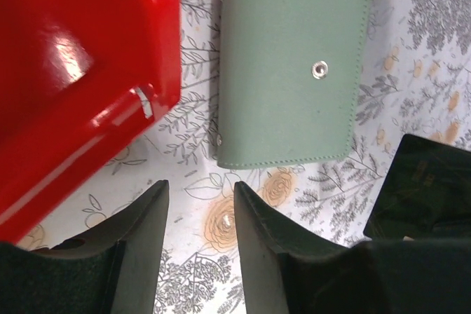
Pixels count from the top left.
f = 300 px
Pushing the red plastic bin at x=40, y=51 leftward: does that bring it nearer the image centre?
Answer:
no
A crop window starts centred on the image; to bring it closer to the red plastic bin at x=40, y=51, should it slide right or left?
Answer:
left
